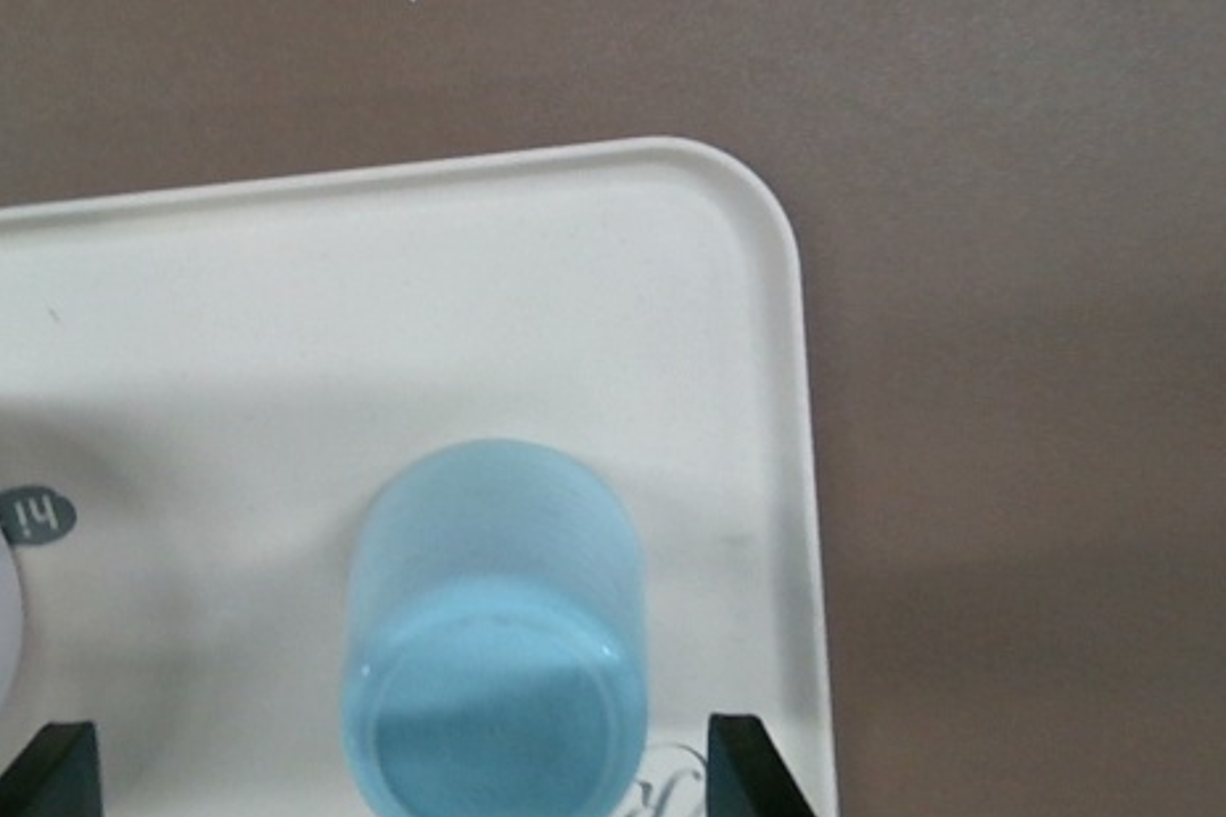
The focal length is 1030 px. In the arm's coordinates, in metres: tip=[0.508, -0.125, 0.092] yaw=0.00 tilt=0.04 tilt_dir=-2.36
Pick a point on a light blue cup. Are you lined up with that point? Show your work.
Light blue cup: pixel (498, 614)
Going straight down, the gripper lands at: (418, 686)
Gap right in the image ≈ 0.014 m
Gap up in the image ≈ 0.012 m
Image right, in the arm's axes = (cos(yaw), sin(yaw)) = (cos(0.00), sin(0.00)) = (1.000, 0.000)
Image up, in the arm's axes = (-sin(yaw), cos(yaw)) = (0.000, 1.000)
Move = gap right * image right + gap up * image up = 0.014 * (1.000, 0.000) + 0.012 * (0.000, 1.000) = (0.014, 0.012) m
New position = tip + move = (0.508, -0.125) + (0.014, 0.012) = (0.522, -0.113) m
Length of the move = sqrt(0.014^2 + 0.012^2) = 0.018 m
Lined up (within 0.02 m)? 0.018 < 0.02, so yes
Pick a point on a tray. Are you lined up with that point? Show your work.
Tray: pixel (180, 384)
Going straight down, the gripper lands at: (418, 686)
Gap right in the image ≈ -0.067 m
Gap up in the image ≈ 0.043 m
Image right, in the arm's axes = (cos(yaw), sin(yaw)) = (cos(0.00), sin(0.00)) = (1.000, 0.000)
Image up, in the arm's axes = (-sin(yaw), cos(yaw)) = (0.000, 1.000)
Move = gap right * image right + gap up * image up = -0.067 * (1.000, 0.000) + 0.043 * (0.000, 1.000) = (-0.067, 0.043) m
New position = tip + move = (0.508, -0.125) + (-0.067, 0.043) = (0.441, -0.082) m
Length of the move = sqrt((-0.067)^2 + 0.043^2) = 0.080 m
Lined up (within 0.02 m)? 0.080 >= 0.02, so no
